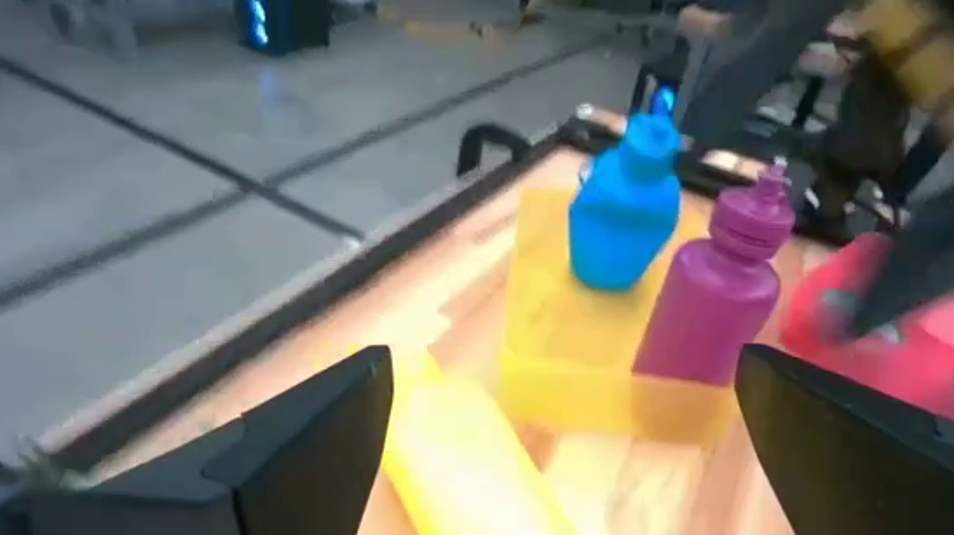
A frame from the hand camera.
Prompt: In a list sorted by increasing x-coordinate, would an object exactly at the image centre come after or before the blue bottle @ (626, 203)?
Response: Before

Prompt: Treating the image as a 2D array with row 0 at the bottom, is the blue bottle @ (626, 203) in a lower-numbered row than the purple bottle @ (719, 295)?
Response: No

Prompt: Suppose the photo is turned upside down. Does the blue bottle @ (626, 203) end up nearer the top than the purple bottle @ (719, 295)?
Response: No

